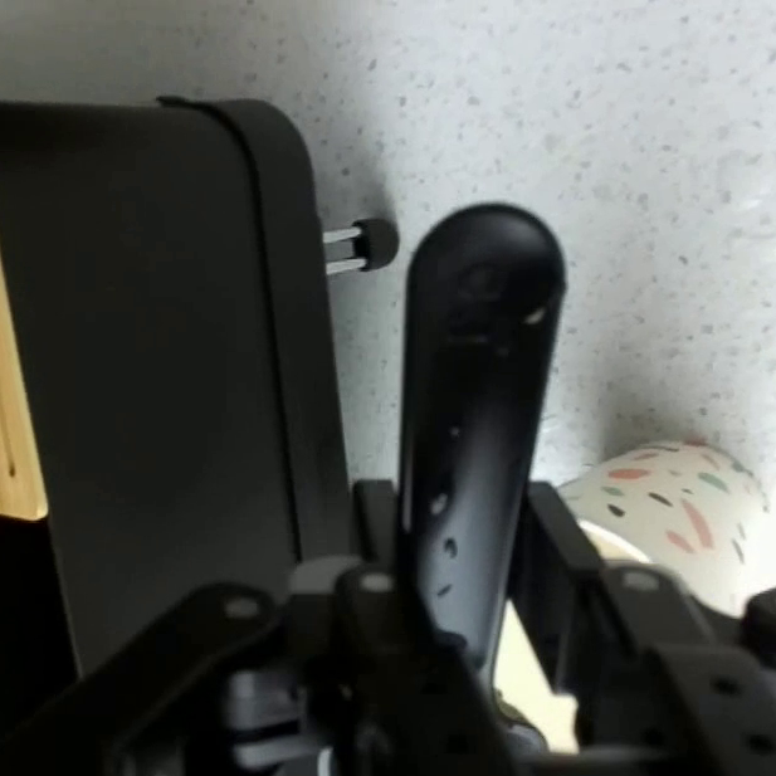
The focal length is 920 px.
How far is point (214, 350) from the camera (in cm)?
29.1
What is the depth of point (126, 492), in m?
0.267
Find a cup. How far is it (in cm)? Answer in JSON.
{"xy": [670, 503], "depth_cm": 26.4}
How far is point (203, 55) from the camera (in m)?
0.407
